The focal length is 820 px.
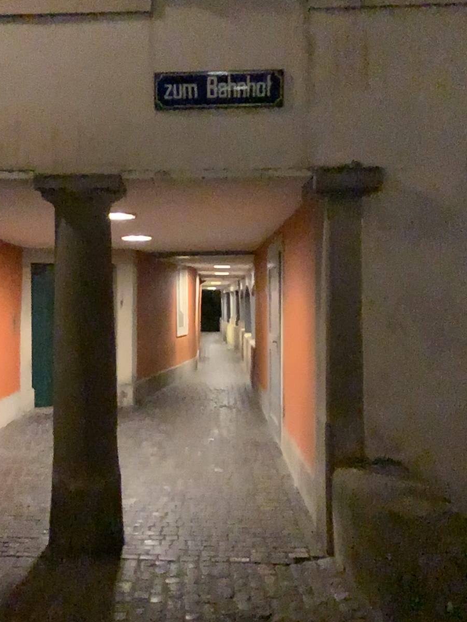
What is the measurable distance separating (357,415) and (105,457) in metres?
1.51

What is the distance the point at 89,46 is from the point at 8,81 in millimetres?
523

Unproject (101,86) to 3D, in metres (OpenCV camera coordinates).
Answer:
(-0.77, -1.32, 4.78)

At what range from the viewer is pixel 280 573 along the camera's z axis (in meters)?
4.47

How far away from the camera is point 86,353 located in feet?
15.8

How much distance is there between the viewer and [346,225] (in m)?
4.81

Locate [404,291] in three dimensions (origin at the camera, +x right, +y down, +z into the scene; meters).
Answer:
(0.99, -0.12, 4.85)

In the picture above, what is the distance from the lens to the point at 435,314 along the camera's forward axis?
191 inches

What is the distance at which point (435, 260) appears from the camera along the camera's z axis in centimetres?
483

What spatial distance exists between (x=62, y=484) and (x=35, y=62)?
8.25 feet

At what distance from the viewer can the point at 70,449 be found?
4.83 metres

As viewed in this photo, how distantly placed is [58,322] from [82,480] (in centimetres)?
96

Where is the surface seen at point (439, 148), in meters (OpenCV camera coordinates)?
(1.19, -0.95, 4.83)

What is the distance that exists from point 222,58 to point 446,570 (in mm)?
3146

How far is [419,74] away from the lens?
487 centimetres

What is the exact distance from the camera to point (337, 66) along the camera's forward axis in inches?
190

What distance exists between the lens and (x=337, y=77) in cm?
483

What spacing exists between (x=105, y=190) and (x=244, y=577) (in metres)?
2.36
